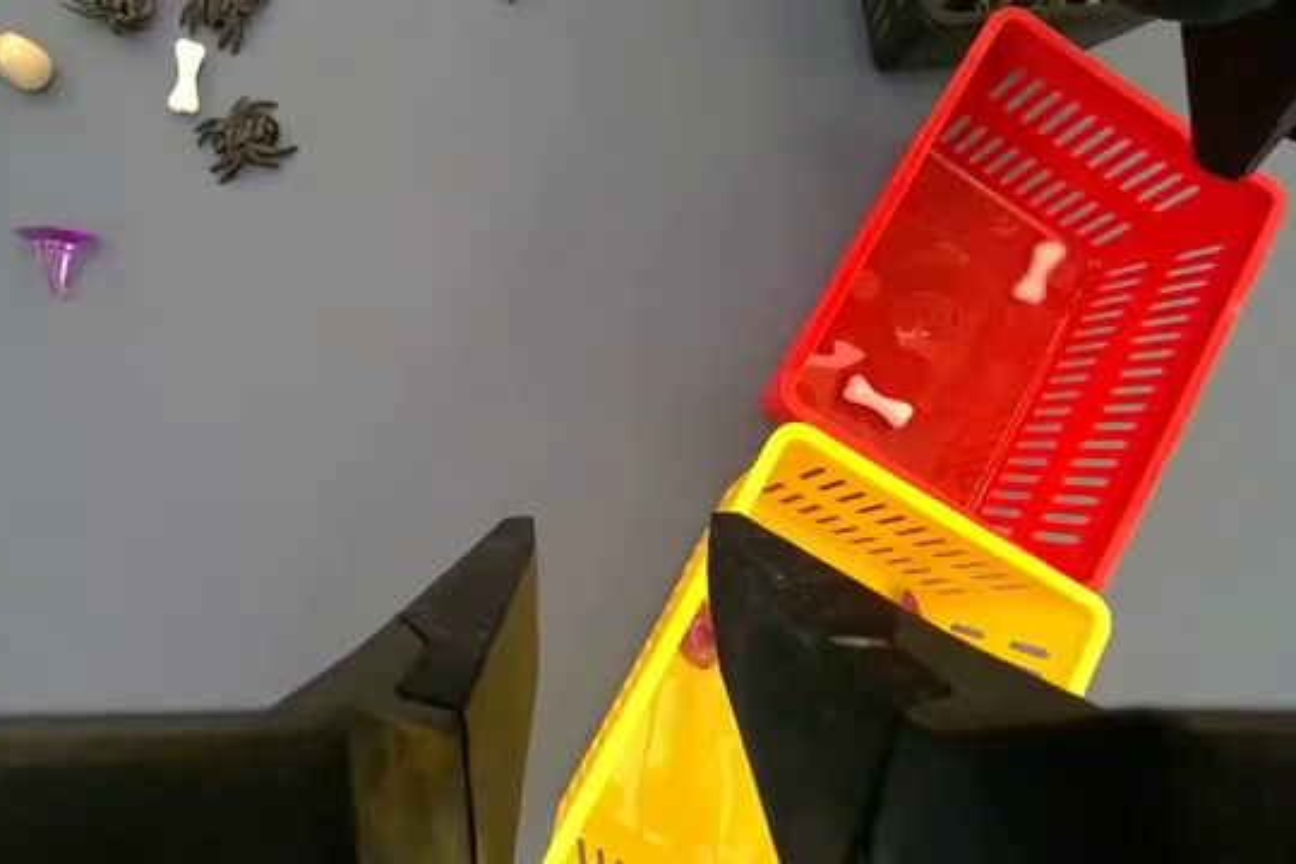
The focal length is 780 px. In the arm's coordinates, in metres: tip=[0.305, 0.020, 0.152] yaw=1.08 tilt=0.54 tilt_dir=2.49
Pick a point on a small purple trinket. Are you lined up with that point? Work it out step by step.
Small purple trinket: pixel (58, 243)
Spot straight below the gripper: (533, 564)
Offset right in the image ≈ -0.157 m
Offset up in the image ≈ 0.102 m
Image right, in the arm's axes = (cos(yaw), sin(yaw)) = (cos(1.08), sin(1.08)) = (0.471, 0.882)
Image up, in the arm's axes = (-sin(yaw), cos(yaw)) = (-0.882, 0.471)
Move = offset right × image right + offset up × image up = -0.157 × (0.471, 0.882) + 0.102 × (-0.882, 0.471) = (-0.164, -0.090) m
New position = tip + move = (0.305, 0.020) + (-0.164, -0.090) = (0.141, -0.070) m
Distance to move = √((-0.164)² + (-0.090)²) = 0.187 m
Lined up (within 0.02 m)? 0.187 ≥ 0.02, so no
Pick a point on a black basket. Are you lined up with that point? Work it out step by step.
Black basket: pixel (922, 34)
Spot straight below the gripper: (533, 564)
Offset right in the image ≈ 0.127 m
Offset up in the image ≈ 0.174 m
Image right, in the arm's axes = (cos(yaw), sin(yaw)) = (cos(1.08), sin(1.08)) = (0.471, 0.882)
Image up, in the arm's axes = (-sin(yaw), cos(yaw)) = (-0.882, 0.471)
Move = offset right × image right + offset up × image up = 0.127 × (0.471, 0.882) + 0.174 × (-0.882, 0.471) = (-0.094, 0.194) m
New position = tip + move = (0.305, 0.020) + (-0.094, 0.194) = (0.211, 0.214) m
Distance to move = √((-0.094)² + 0.194²) = 0.216 m
Lined up (within 0.02 m)? 0.216 ≥ 0.02, so no
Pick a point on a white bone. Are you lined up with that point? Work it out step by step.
White bone: pixel (896, 411)
Spot straight below the gripper: (533, 564)
Offset right in the image ≈ 0.128 m
Offset up in the image ≈ 0.054 m
Image right, in the arm's axes = (cos(yaw), sin(yaw)) = (cos(1.08), sin(1.08)) = (0.471, 0.882)
Image up, in the arm's axes = (-sin(yaw), cos(yaw)) = (-0.882, 0.471)
Move = offset right × image right + offset up × image up = 0.128 × (0.471, 0.882) + 0.054 × (-0.882, 0.471) = (0.013, 0.138) m
New position = tip + move = (0.305, 0.020) + (0.013, 0.138) = (0.318, 0.158) m
Distance to move = √(0.013² + 0.138²) = 0.139 m
Lined up (within 0.02 m)? 0.139 ≥ 0.02, so no
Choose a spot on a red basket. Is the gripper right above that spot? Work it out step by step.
Red basket: pixel (1052, 387)
Spot straight below the gripper: (533, 564)
Offset right in the image ≈ 0.190 m
Offset up in the image ≈ 0.064 m
Image right, in the arm's axes = (cos(yaw), sin(yaw)) = (cos(1.08), sin(1.08)) = (0.471, 0.882)
Image up, in the arm's axes = (-sin(yaw), cos(yaw)) = (-0.882, 0.471)
Move = offset right × image right + offset up × image up = 0.190 × (0.471, 0.882) + 0.064 × (-0.882, 0.471) = (0.033, 0.198) m
New position = tip + move = (0.305, 0.020) + (0.033, 0.198) = (0.338, 0.218) m
Distance to move = √(0.033² + 0.198²) = 0.201 m
Lined up (within 0.02 m)? 0.201 ≥ 0.02, so no
